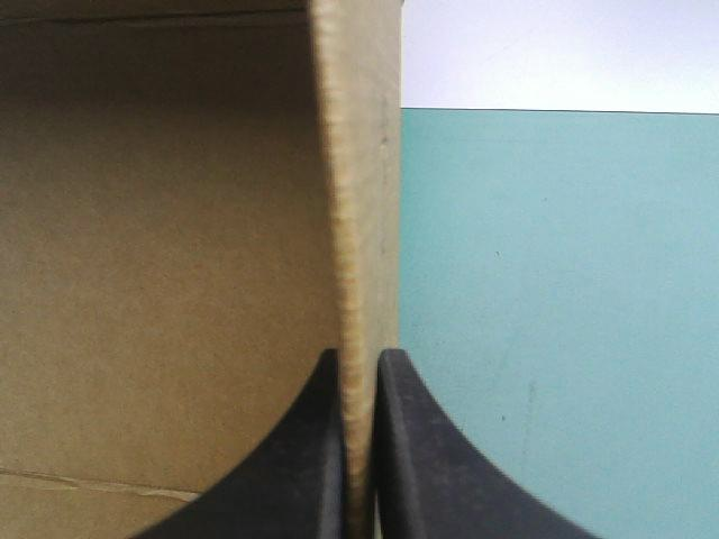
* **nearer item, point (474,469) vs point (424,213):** point (474,469)
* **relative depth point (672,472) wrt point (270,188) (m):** 0.22
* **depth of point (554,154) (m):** 0.63
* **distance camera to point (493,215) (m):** 0.60
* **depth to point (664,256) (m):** 0.54
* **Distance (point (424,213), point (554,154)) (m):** 0.16
